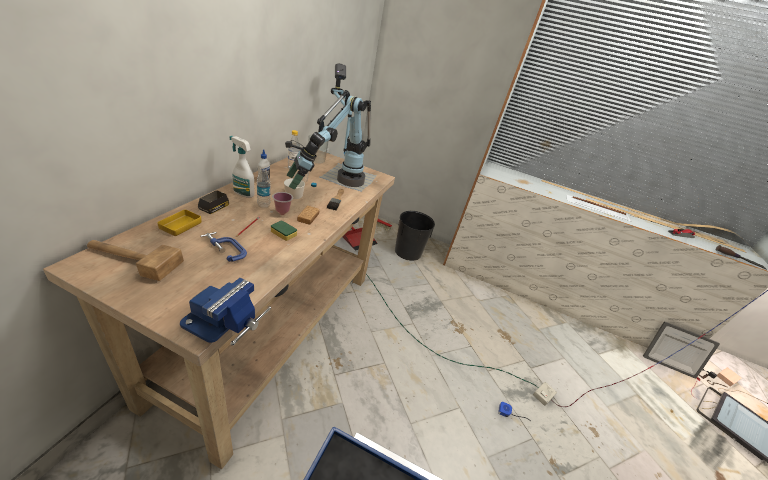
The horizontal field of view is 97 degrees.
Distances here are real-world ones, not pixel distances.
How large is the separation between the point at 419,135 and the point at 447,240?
100.5cm

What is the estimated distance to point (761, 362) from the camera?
264.7 cm

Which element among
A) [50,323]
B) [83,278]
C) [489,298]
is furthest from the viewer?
[489,298]

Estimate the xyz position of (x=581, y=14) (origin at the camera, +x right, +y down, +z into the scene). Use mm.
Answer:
(1212, -1384, 2078)

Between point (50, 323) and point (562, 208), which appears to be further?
point (562, 208)

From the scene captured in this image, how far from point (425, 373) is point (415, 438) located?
1.273ft

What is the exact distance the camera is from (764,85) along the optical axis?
6.305 feet

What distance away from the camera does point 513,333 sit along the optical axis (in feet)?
8.004

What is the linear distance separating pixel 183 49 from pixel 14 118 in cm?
55.9

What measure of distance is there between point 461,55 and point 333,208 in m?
1.633

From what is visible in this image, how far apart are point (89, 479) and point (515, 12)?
10.779ft

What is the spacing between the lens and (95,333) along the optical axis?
1252mm

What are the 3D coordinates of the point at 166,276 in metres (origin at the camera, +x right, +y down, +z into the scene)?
(-0.722, 0.121, 1.124)

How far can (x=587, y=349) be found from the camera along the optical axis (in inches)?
96.46

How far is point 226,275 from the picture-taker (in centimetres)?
117.8

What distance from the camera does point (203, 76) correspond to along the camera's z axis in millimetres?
1339

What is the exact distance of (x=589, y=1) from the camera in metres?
2.026

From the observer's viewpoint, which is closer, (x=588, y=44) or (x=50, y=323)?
(x=50, y=323)

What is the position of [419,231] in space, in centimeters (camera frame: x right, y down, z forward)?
(28.3, -6.8, 270.4)

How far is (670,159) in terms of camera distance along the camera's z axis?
2238mm

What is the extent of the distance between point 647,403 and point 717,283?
897mm

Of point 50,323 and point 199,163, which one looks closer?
point 50,323

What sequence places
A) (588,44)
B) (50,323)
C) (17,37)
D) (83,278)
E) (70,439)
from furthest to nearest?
(588,44), (70,439), (50,323), (83,278), (17,37)
